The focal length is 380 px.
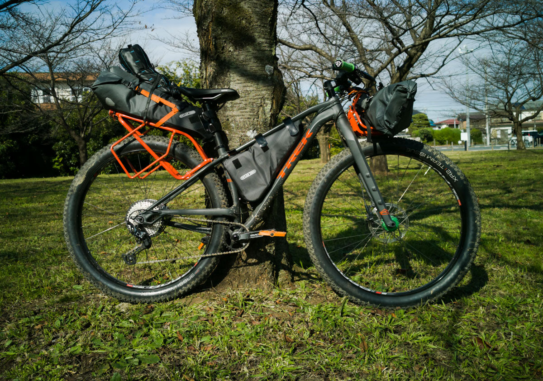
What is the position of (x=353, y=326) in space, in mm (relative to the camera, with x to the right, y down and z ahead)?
(502, 833, 2312)

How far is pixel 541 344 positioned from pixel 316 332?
4.05 ft

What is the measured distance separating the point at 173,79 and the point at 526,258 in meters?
18.8

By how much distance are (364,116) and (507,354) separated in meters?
1.60

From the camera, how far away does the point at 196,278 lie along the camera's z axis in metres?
2.65

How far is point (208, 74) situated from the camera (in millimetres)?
2900

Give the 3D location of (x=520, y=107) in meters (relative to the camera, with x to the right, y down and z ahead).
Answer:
(15.38, -5.13, 23.23)

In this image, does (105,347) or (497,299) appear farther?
(497,299)

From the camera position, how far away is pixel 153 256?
3.72 m

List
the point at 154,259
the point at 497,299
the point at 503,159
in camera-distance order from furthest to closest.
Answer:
the point at 503,159, the point at 154,259, the point at 497,299

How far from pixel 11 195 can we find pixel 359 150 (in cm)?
1019

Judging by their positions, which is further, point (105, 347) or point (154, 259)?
point (154, 259)

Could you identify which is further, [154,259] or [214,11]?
[154,259]

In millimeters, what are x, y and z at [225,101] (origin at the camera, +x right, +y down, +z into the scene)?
(-347, -668, 2814)

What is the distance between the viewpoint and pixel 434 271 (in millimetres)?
3139

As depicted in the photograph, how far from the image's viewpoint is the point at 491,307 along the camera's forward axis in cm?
251

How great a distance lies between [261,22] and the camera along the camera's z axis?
9.17 feet

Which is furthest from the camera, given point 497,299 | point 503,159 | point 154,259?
point 503,159

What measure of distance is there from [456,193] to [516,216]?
3081mm

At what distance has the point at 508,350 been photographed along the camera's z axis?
6.73 feet

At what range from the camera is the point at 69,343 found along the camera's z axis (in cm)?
217

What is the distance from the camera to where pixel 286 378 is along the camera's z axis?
1884 mm

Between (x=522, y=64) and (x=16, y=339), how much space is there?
56.9 feet
